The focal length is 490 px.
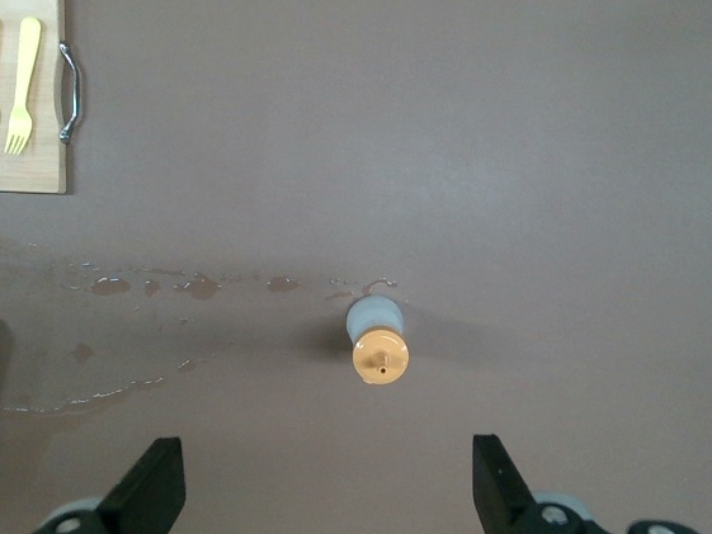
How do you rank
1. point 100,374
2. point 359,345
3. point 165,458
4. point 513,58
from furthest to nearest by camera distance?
point 100,374 > point 513,58 > point 359,345 > point 165,458

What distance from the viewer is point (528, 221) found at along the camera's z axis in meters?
0.611

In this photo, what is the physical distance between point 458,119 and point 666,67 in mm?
264

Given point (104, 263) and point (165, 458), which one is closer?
point (165, 458)

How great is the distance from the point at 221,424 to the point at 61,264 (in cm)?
28.6

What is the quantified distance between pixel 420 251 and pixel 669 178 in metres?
0.325

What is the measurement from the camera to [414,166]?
1.986 feet

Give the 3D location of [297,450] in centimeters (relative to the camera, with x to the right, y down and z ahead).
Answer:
(-7.6, 23.9, 63.9)

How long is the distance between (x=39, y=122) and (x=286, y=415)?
466 mm

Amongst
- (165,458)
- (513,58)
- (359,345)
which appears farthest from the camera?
(513,58)

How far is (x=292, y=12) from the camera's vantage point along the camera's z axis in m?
0.588

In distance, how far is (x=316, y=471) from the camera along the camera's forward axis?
642mm

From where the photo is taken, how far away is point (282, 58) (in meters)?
0.594

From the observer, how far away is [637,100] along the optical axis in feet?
1.955

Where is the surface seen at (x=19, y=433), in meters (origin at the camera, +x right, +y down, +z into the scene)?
(-0.436, 0.216, 0.638)

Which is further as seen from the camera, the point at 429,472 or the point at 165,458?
the point at 429,472

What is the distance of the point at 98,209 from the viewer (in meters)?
0.611

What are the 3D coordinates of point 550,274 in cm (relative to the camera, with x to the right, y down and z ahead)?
(24.6, 1.0, 61.7)

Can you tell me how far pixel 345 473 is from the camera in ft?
2.107

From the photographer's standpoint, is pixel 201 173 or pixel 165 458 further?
pixel 201 173

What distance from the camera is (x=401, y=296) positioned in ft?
2.036

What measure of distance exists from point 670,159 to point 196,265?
0.608m

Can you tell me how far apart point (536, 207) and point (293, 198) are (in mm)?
302
